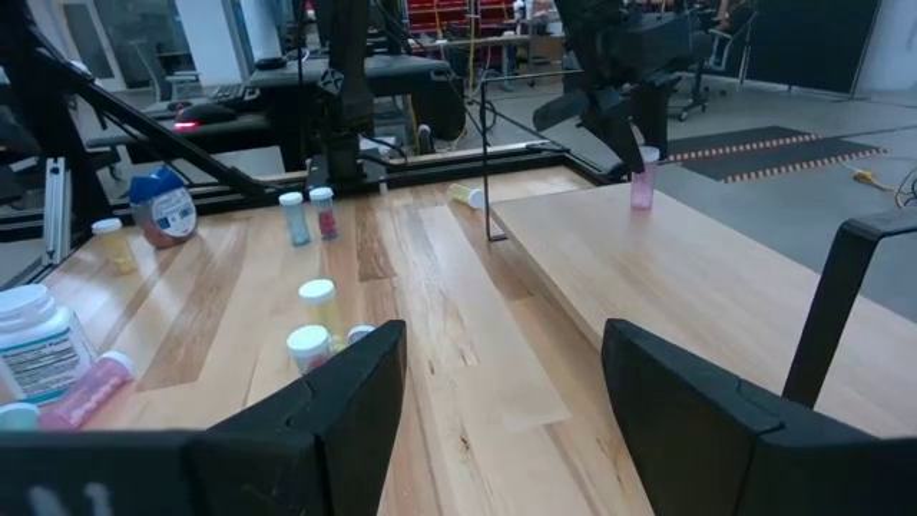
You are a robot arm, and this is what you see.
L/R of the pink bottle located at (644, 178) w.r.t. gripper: right
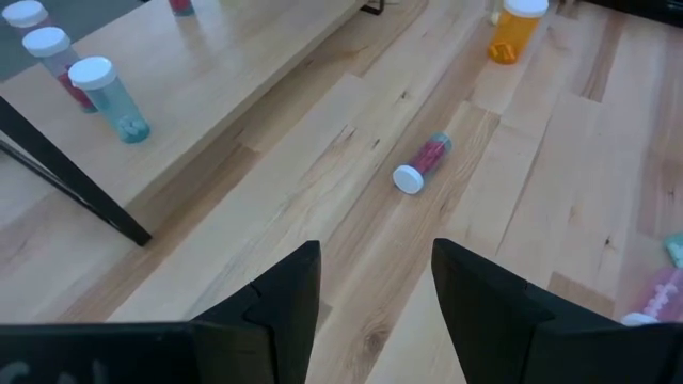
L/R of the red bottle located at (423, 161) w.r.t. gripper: right
